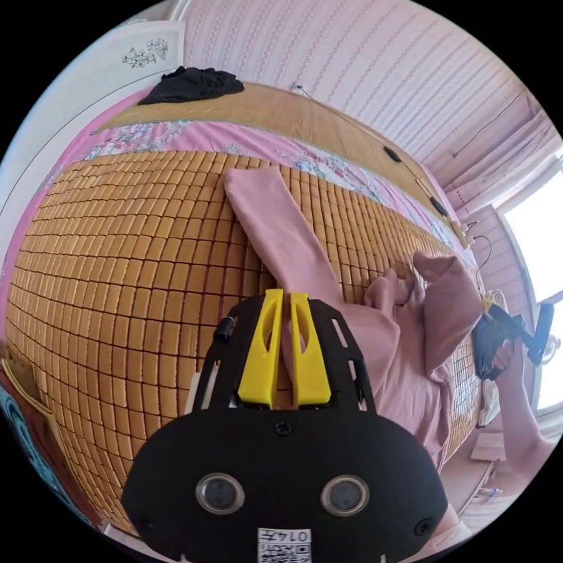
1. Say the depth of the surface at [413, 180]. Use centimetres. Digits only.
69.7
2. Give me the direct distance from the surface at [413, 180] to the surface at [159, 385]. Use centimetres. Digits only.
121.8
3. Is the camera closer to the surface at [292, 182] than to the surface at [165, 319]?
No.
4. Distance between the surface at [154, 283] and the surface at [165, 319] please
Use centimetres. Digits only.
5.0
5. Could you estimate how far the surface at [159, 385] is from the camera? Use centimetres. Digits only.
15.4
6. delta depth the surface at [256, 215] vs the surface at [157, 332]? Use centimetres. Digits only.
8.3
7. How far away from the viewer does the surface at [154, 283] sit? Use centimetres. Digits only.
19.2
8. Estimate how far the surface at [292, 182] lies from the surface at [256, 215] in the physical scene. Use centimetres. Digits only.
14.5
